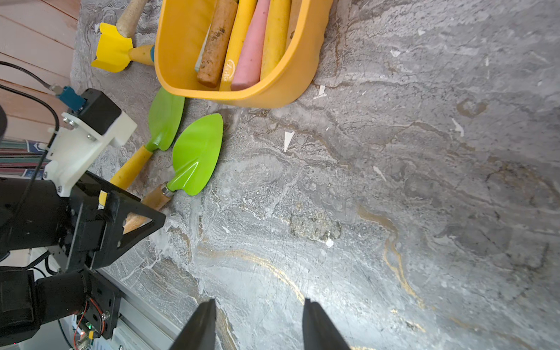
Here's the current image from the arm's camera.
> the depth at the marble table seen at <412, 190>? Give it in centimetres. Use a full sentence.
The marble table seen at <412, 190> lies at roughly 18.1 cm from the camera.
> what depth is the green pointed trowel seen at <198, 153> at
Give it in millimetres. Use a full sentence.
The green pointed trowel seen at <198, 153> lies at roughly 267 mm from the camera.
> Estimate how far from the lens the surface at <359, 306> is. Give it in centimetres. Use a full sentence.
The surface at <359, 306> is at a depth of 19.0 cm.
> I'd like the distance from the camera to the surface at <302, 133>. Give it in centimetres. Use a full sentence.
Measured from the camera, the surface at <302, 133> is 22.5 cm away.
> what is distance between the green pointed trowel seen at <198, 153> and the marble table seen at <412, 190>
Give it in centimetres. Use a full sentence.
The distance separating the green pointed trowel seen at <198, 153> and the marble table seen at <412, 190> is roughly 21.2 cm.
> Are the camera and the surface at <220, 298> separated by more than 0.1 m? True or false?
true
